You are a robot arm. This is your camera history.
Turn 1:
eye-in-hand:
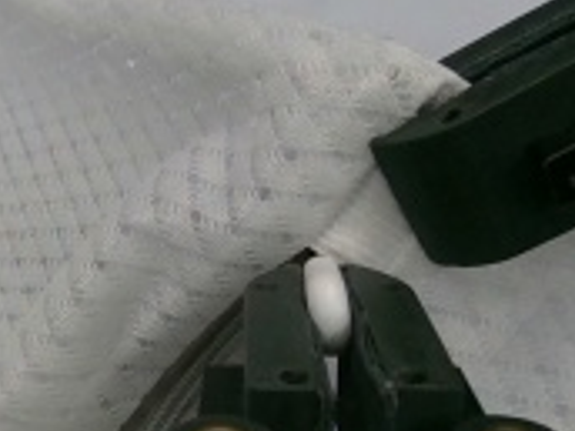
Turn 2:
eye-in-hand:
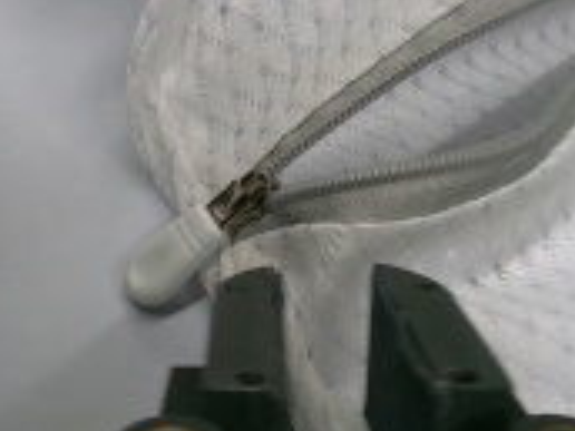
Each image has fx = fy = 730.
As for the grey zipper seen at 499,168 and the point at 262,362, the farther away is the grey zipper seen at 499,168.
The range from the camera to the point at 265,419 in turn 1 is 7.2 centimeters.
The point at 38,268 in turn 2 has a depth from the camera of 12.4 centimeters.
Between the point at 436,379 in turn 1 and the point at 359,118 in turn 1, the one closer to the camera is the point at 436,379 in turn 1.
